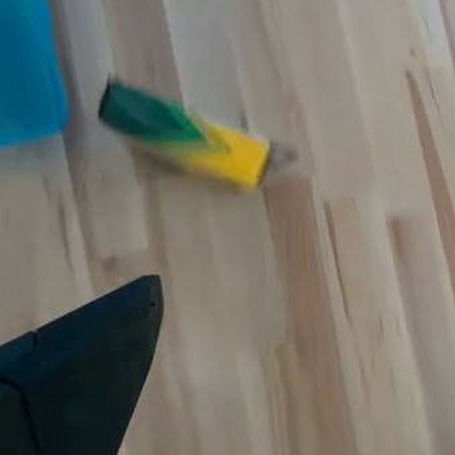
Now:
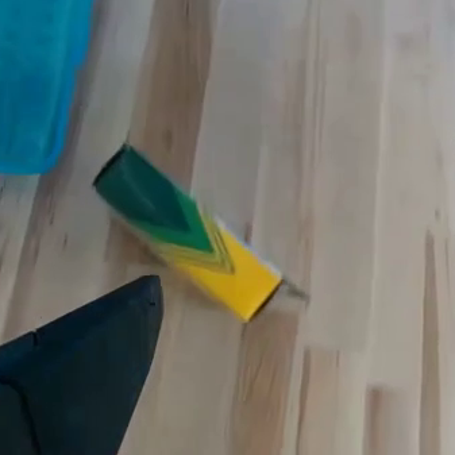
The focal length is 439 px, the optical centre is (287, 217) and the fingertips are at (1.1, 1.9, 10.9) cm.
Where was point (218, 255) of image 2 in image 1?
[211, 142]
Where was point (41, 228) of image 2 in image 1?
[80, 172]
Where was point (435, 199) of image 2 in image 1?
[407, 41]
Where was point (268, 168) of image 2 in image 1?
[240, 58]
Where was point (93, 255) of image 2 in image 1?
[129, 183]
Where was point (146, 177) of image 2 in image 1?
[135, 99]
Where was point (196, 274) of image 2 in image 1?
[205, 164]
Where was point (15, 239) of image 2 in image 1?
[65, 187]
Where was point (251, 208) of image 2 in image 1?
[239, 95]
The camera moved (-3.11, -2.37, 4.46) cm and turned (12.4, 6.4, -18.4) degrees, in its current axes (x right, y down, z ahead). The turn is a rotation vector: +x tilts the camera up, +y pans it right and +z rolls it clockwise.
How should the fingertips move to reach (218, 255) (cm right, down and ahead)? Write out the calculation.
Match in image 1: (211, 142)
Lens distortion: small
Corrected for the turn = (211, 142) rotated by (-12.4, -6.4, 18.4) degrees = (175, 208)
Shift in y = 208 - 255 = -47 px
Pixels from centre = 208 - 217 = -9 px
Depth = (focal length * move down - pixels from centre * move ahead) / shift = (439 * (-2.37) - (-9) * 4.46) / (-47) = (-1040.43 - (-40.14)) / (-47) = -1000.29 / (-47) = 21.3 cm
Right of the camera = (x - centre x) * depth / focal length = (218 - 287) * 21.3 / 439 = -3.3 cm
Down from the camera = (y - centre y) * depth / focal length = (255 - 217) * 21.3 / 439 = 1.8 cm
Offset = (right, down, depth) - fingertips = (-3.3, 1.8, 21.3) - (1.1, 1.9, 10.9) = (-4.4, -0.1, 10.4) cm
Between the fingers? no
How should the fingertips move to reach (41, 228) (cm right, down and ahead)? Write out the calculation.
Match in image 1: (80, 172)
Lens distortion: small
Corrected for the turn = (80, 172) rotated by (-12.4, -6.4, 18.4) degrees = (32, 192)
Shift in y = 192 - 228 = -36 px
Pixels from centre = 192 - 217 = -25 px
Depth = (focal length * move down - pixels from centre * move ahead) / shift = (439 * (-2.37) - (-25) * 4.46) / (-36) = (-1040.43 - (-111.5)) / (-36) = -928.93 / (-36) = 25.8 cm
Right of the camera: about -14.6 cm
Down from the camera: about 0.7 cm
Offset = (right, down, depth) - fingertips = (-14.6, 0.7, 25.8) - (1.1, 1.9, 10.9) = (-15.7, -1.2, 14.9) cm
Between the fingers? no
